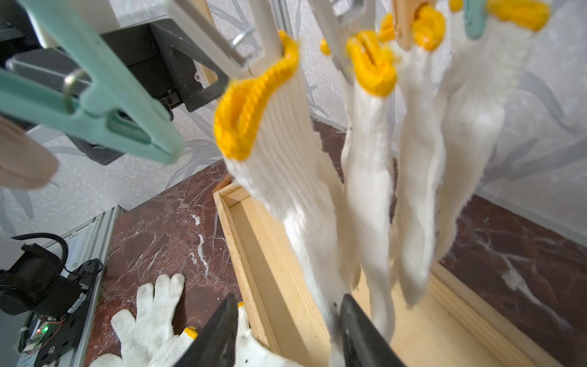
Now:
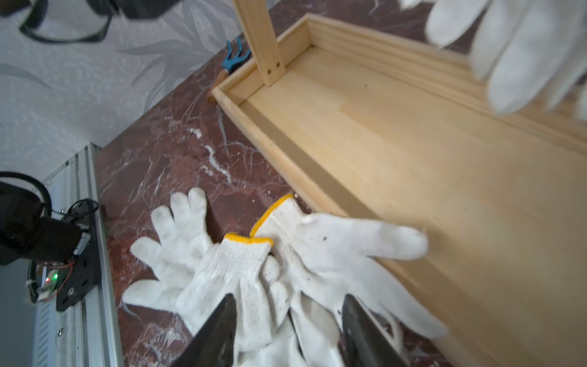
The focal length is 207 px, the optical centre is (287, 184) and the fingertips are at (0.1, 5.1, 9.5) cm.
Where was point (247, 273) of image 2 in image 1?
out of view
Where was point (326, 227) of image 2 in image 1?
[250, 351]
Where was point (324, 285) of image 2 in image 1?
out of view
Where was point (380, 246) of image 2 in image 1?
out of view
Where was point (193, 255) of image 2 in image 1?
[155, 342]
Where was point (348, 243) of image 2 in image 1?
out of view
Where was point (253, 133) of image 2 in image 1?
[228, 243]
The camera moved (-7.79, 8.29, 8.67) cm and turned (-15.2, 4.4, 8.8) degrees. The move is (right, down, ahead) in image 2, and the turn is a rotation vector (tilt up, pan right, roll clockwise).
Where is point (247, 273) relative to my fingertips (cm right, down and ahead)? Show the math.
In image 1: out of view, so can't triangulate
Depth by eye ≈ 23.4 cm
Right of the camera ≈ -4.5 cm
Down from the camera ≈ 9.4 cm
From the fingertips = (right, down, depth) − fingertips = (-4.5, 9.4, 23.4) − (0.1, 5.1, 9.5) = (-4.6, 4.3, 13.9) cm
Between the fingers? no
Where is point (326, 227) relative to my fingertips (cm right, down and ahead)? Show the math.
In image 1: (250, 351)
Lens distortion: small
Corrected for the turn = (250, 351) rotated by (15.2, -4.4, -8.8) degrees = (259, 280)
Parallax in x = 259 − 326 = -67 px
Pixels from centre = 259 − 287 = -28 px
Depth = (focal length × move right − pixels from centre × move ahead) / parallax = (207 × (-7.79) − (-28) × 8.67) / (-67) = (-1612.53 − (-242.76)) / (-67) = -1369.77 / (-67) = 20.4 cm
Right of the camera ≈ 4.0 cm
Down from the camera ≈ 4.0 cm
From the fingertips = (right, down, depth) − fingertips = (4.0, 4.0, 20.4) − (0.1, 5.1, 9.5) = (3.9, -1.1, 10.9) cm
Between the fingers? no
